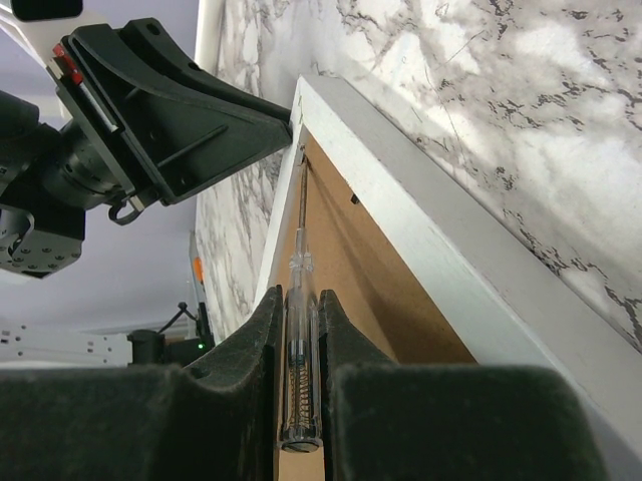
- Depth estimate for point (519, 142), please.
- The depth of point (519, 142) is 11.2 cm.
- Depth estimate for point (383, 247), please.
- The depth of point (383, 247) is 14.3 cm.
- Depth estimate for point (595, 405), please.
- The depth of point (595, 405) is 7.2 cm.
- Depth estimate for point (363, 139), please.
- The depth of point (363, 139) is 14.5 cm.
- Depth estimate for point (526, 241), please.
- The depth of point (526, 241) is 11.1 cm.
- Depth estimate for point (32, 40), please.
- The depth of point (32, 40) is 21.2 cm.
